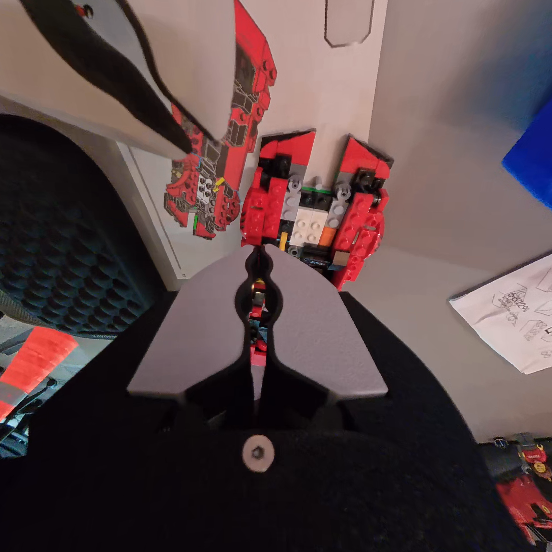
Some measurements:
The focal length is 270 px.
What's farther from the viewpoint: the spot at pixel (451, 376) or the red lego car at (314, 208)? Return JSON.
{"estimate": "spot at pixel (451, 376)"}

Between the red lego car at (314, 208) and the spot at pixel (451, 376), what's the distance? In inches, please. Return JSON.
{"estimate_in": 9.4}

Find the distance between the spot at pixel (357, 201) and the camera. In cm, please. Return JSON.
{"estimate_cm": 13.0}

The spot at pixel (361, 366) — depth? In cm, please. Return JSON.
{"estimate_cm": 7.2}

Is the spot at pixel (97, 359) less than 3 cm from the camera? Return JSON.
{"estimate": false}

